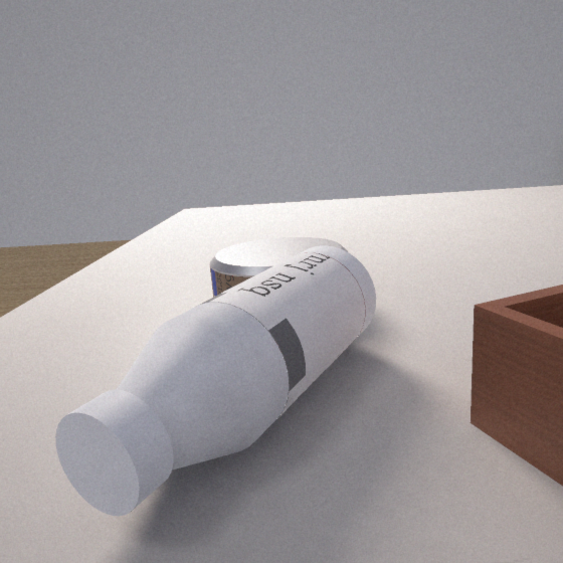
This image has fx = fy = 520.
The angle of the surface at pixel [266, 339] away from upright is 37°.
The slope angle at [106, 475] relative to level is 90°.
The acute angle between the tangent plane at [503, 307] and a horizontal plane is 2°.
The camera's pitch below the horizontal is 16°.
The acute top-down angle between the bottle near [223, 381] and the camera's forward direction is 30°.
